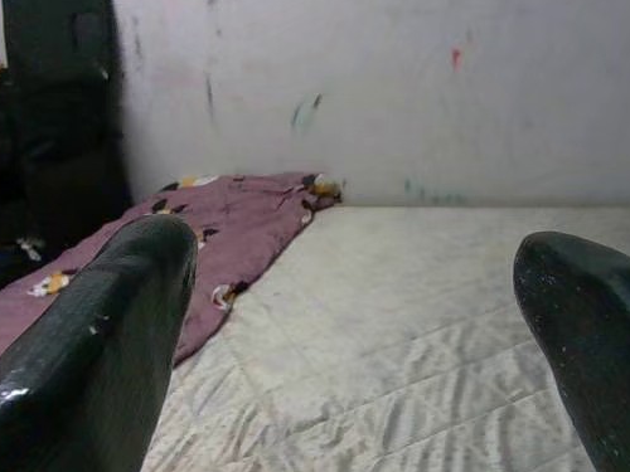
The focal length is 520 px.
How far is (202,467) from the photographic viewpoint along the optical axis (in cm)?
66.3

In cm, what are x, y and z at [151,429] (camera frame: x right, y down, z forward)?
(-2.7, 3.2, 8.6)

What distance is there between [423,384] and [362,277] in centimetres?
35.5

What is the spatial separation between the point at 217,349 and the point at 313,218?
594 millimetres

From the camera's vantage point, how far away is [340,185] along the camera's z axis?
1.482 metres

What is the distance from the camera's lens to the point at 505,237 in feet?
3.734

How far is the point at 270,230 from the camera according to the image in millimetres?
1315

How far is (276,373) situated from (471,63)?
880 mm

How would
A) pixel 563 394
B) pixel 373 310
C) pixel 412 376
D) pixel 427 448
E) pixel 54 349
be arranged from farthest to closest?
pixel 373 310 → pixel 412 376 → pixel 427 448 → pixel 563 394 → pixel 54 349

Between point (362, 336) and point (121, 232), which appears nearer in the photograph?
point (121, 232)

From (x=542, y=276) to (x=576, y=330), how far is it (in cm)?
1.4

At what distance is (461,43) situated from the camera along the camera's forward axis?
3.996 feet

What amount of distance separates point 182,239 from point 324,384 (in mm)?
712

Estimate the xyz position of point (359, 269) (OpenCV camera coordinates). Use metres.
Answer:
(0.096, 0.072, 1.098)

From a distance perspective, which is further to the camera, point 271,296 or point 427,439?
point 271,296

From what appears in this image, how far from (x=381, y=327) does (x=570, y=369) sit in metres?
0.818

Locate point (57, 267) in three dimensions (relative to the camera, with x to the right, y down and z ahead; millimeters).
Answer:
(-644, 78, 1300)

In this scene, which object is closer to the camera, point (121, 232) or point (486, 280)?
point (121, 232)

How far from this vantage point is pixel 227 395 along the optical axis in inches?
30.77

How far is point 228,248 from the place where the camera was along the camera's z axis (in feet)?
4.081

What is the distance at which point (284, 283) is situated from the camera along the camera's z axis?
1086 mm

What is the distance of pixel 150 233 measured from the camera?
0.090 metres

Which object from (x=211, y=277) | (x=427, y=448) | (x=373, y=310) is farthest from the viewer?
(x=211, y=277)
